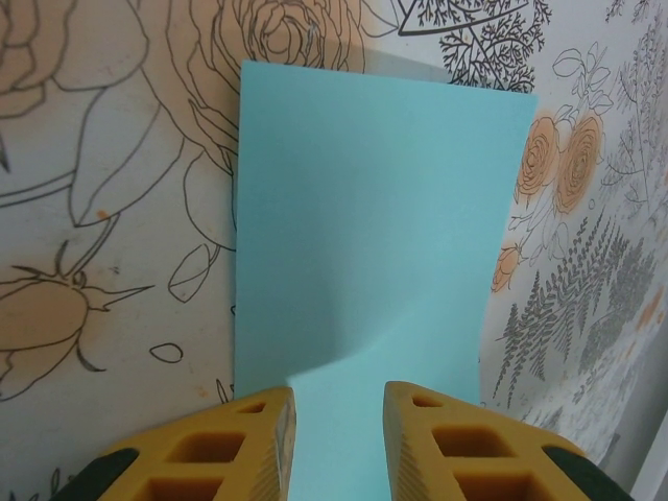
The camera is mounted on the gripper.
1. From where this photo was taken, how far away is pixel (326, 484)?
Approx. 11.4 cm
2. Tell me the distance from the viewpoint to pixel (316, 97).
Approx. 7.1 cm
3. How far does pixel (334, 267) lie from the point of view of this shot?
Approx. 8.8 cm
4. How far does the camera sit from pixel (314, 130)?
Approx. 7.3 cm
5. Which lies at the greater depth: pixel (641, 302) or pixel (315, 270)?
Pixel (641, 302)
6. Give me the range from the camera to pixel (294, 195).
Approx. 7.5 cm
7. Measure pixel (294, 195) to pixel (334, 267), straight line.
Approx. 2.0 cm
